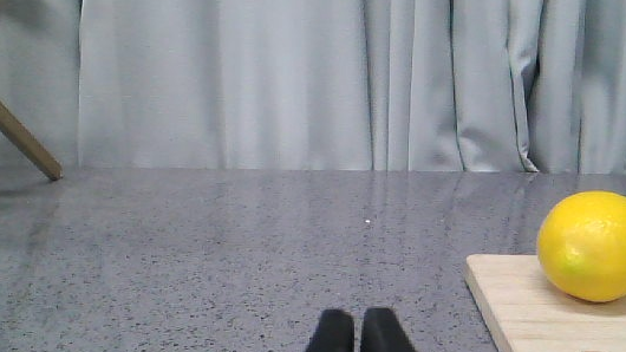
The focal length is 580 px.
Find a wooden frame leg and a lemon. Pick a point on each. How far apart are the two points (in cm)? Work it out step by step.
Wooden frame leg: pixel (15, 125), depth ~ 58.9 cm
Lemon: pixel (598, 246), depth ~ 33.0 cm
Offset across the image ~ 48.7 cm
Depth offset = 58.9 - 33.0 = 25.9 cm
Straight-line distance = sqrt(offset across the image**2 + depth offset**2) = sqrt(48.7**2 + 25.9**2) = 55.2 cm
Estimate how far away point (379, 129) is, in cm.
74.7
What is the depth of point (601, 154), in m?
0.754
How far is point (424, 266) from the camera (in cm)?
45.2
